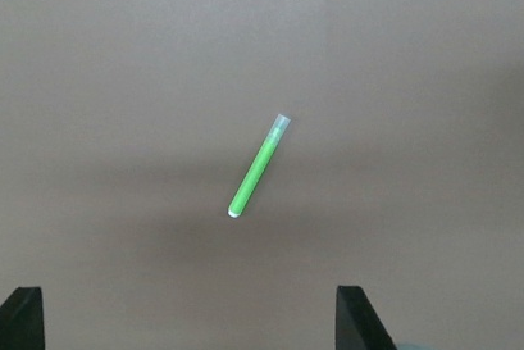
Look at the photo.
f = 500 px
does the gripper need to shift right to line up with the light green pen
A. No B. Yes
B

By how much should the gripper move forward to bring its tips level with the light green pen?
A. 40.0cm B. 23.2cm
A

